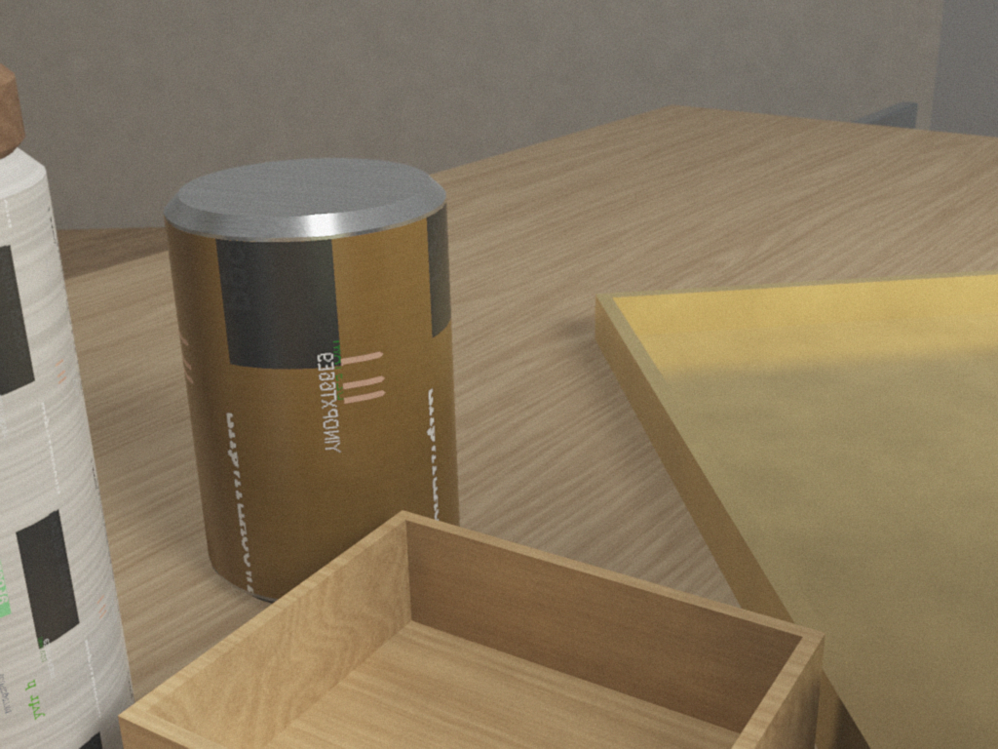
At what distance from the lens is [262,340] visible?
29.5 centimetres

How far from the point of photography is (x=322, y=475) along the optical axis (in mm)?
308

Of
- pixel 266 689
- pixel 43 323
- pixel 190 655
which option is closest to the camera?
pixel 43 323

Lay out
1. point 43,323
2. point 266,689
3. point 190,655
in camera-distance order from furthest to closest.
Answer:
point 190,655 → point 266,689 → point 43,323

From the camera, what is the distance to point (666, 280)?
590mm

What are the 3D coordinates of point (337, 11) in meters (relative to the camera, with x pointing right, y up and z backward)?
(-0.412, 0.927, -3.065)

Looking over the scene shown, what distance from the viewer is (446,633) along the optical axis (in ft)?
1.020

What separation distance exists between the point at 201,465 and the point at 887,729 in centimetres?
18.7

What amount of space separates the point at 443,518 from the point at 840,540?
0.380 ft

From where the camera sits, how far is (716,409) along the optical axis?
0.438 meters

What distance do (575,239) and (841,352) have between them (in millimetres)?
209

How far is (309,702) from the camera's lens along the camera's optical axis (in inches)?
11.16

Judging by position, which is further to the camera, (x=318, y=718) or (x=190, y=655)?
(x=190, y=655)

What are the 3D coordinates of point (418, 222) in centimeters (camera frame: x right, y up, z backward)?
(-2.0, 3.8, -30.0)

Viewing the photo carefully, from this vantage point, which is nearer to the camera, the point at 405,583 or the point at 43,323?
the point at 43,323

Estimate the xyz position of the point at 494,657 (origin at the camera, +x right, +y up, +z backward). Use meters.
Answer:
(-0.001, -0.071, -0.301)

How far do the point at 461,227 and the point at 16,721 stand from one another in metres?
0.484

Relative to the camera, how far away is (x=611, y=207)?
724 mm

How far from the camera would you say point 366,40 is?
121.76 inches

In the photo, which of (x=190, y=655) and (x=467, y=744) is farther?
(x=190, y=655)

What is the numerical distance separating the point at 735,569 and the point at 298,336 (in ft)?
0.438

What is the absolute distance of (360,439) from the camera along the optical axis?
1.008 feet

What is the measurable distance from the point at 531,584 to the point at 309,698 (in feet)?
0.194
